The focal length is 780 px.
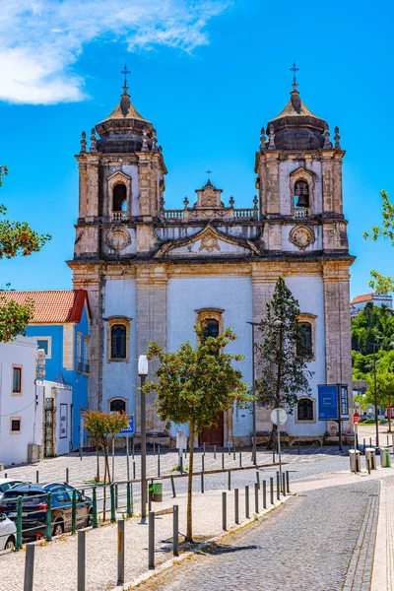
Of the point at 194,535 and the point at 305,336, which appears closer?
the point at 194,535

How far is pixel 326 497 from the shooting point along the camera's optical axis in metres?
21.4

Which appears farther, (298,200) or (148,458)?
(298,200)

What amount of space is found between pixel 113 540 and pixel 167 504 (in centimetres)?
575

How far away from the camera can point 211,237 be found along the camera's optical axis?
1829 inches

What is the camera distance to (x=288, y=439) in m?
44.2

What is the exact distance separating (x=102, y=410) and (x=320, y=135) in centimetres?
2155

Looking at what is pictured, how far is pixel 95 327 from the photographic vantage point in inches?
1801

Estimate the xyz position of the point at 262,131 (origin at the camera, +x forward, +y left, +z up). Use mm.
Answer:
(48188, -4044, 10124)

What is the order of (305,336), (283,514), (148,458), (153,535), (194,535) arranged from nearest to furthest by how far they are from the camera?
(153,535)
(194,535)
(283,514)
(148,458)
(305,336)

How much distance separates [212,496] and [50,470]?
11056 millimetres

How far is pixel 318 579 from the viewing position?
1053 cm

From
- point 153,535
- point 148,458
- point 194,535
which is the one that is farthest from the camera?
point 148,458

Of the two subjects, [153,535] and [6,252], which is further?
[6,252]

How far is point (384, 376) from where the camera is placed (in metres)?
72.8

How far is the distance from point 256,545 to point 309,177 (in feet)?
118

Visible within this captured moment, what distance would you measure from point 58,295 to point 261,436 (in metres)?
14.0

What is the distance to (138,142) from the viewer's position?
161 feet

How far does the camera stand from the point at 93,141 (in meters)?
48.2

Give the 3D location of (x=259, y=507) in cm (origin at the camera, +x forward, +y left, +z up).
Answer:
(1895, -152, -515)

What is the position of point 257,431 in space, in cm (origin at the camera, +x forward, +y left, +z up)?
(4406, -342, -770)

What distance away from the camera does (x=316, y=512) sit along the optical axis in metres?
18.0

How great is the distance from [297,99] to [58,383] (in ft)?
79.1
